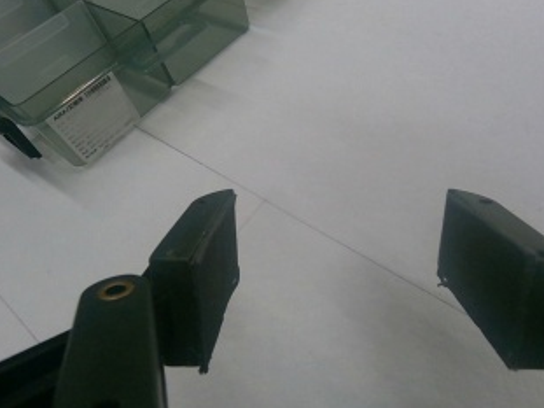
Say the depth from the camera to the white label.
17.1cm
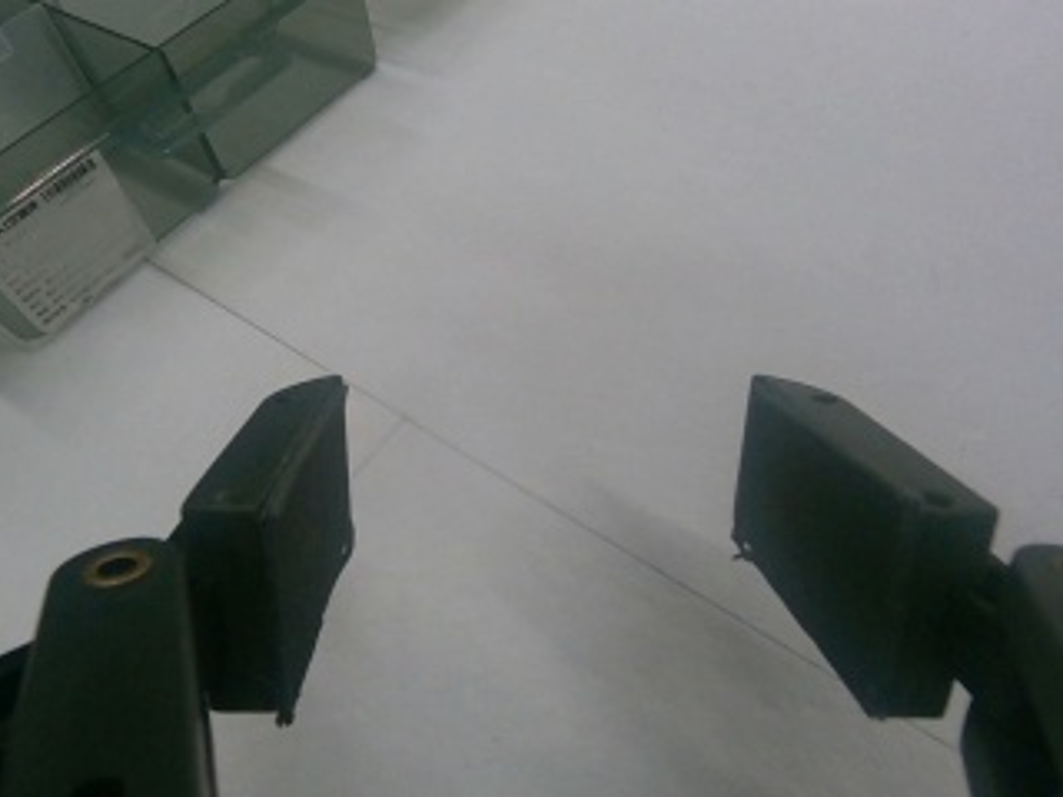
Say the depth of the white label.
16.2cm
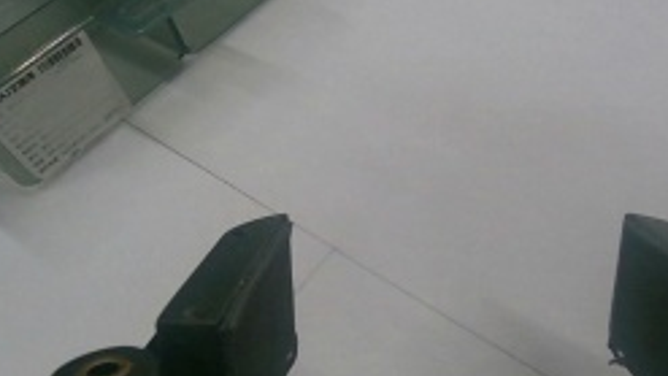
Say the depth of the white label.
15.9cm
